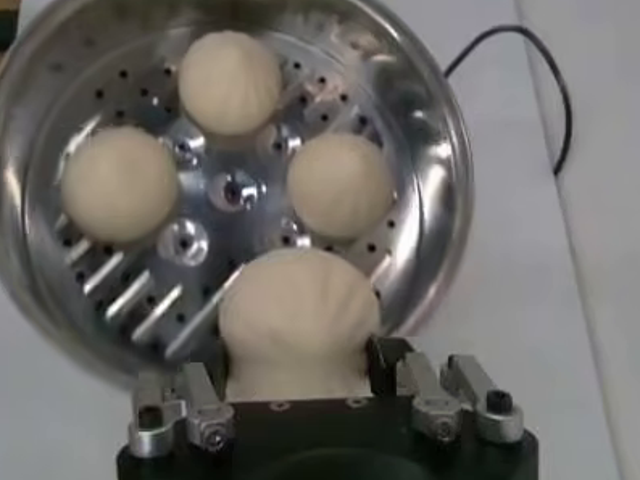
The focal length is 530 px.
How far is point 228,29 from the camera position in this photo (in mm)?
414

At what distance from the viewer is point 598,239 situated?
0.61m

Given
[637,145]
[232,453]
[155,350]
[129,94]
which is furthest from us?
[637,145]

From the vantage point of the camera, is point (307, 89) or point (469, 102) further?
point (469, 102)

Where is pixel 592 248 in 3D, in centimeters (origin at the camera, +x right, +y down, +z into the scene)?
(29.5, 0.9, 60.6)

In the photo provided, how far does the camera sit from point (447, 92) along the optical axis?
362 millimetres

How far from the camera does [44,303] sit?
0.961ft

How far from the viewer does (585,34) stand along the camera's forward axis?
0.69 m

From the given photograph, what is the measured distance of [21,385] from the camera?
0.44 metres

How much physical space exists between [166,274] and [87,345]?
0.08 m

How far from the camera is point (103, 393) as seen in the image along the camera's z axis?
459 mm

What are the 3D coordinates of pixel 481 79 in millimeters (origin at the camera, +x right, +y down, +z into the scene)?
(188, -189, 640)

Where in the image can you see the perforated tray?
[131,295]

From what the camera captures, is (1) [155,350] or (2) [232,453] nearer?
(2) [232,453]

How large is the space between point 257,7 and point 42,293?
261 millimetres

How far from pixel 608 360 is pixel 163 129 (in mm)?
495

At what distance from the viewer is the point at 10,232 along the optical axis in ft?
0.99

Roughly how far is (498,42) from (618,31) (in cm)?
16.5
